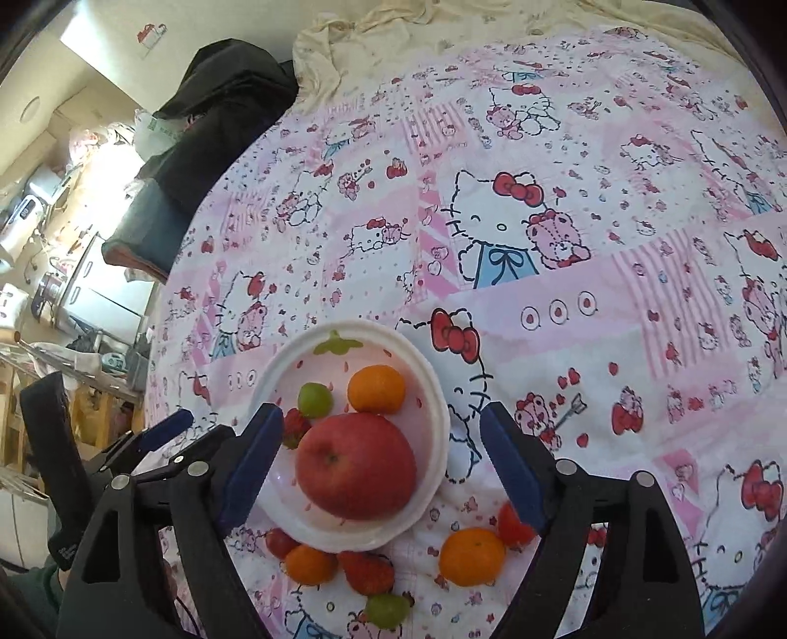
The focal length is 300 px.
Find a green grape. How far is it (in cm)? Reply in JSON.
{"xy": [315, 400], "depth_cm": 25.1}
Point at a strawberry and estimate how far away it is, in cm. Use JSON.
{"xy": [370, 575], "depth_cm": 15.9}
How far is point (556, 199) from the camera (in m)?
0.217
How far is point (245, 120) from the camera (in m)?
0.736
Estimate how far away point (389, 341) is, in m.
0.244
